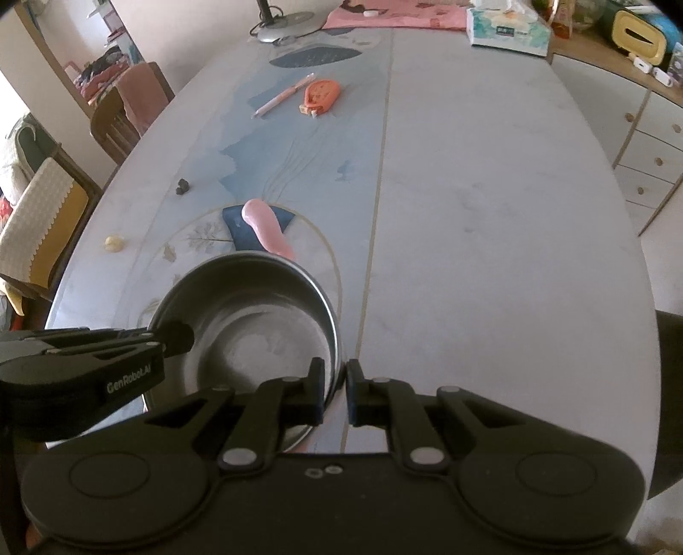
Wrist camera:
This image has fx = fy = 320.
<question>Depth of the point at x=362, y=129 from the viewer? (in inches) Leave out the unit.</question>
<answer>14.4</answer>
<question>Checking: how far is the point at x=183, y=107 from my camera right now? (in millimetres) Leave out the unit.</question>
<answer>510</answer>
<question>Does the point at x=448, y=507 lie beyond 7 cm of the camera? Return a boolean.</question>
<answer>False</answer>
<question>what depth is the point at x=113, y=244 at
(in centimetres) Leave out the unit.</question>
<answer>35.9</answer>
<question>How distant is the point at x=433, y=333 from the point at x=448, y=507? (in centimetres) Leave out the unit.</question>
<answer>21.4</answer>
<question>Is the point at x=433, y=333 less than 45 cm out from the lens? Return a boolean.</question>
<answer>True</answer>
